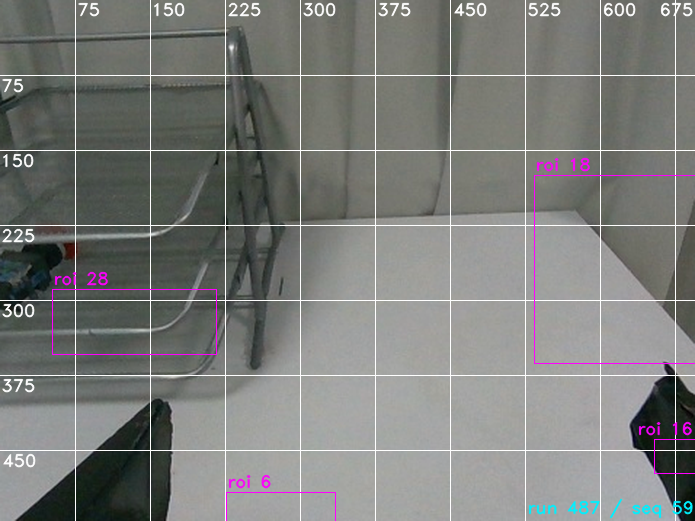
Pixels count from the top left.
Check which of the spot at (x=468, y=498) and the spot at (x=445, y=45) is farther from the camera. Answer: The spot at (x=445, y=45)
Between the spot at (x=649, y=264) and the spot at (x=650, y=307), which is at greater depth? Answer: The spot at (x=649, y=264)
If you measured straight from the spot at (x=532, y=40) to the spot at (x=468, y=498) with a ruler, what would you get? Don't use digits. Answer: Five hundred millimetres
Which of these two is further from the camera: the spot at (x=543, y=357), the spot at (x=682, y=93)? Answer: The spot at (x=682, y=93)
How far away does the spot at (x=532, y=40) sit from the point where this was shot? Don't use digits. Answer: Six hundred fifty-one millimetres
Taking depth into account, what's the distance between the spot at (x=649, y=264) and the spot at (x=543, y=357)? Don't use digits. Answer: Two hundred ninety millimetres
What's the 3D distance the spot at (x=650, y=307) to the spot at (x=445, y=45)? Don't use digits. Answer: Three hundred fifty-six millimetres
